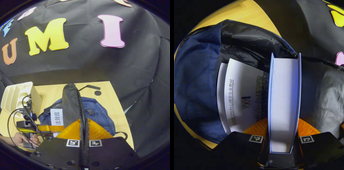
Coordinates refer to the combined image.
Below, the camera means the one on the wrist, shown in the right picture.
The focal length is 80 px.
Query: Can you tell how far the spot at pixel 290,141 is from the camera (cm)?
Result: Around 7.9 centimetres.
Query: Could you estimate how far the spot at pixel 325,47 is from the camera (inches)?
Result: Around 10.1 inches.
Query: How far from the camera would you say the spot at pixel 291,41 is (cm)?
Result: Around 35.2 centimetres.
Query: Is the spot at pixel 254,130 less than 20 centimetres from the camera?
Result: Yes.
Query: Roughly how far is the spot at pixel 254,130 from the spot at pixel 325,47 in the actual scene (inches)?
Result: Around 20.9 inches.
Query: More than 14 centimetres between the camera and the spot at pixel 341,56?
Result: Yes.
